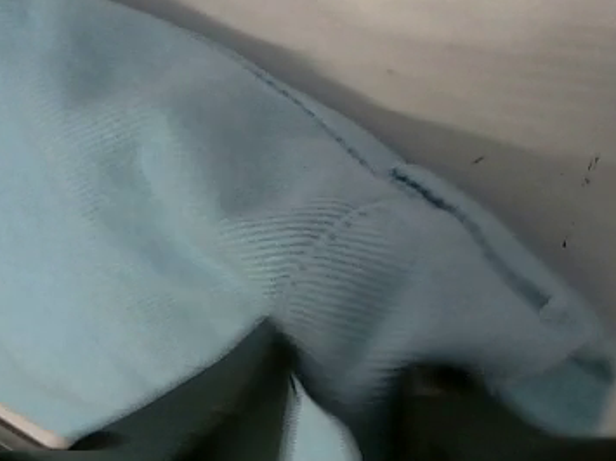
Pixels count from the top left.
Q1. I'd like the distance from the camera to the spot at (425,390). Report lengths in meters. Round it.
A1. 0.09 m.

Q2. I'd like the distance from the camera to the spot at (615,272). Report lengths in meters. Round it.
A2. 0.14 m.

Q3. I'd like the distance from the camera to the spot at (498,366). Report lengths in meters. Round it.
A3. 0.12 m.

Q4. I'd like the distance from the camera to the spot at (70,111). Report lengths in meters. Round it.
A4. 0.17 m.

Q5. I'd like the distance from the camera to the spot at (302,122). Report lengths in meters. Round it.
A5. 0.15 m.

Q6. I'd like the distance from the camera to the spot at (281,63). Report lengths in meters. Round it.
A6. 0.16 m.

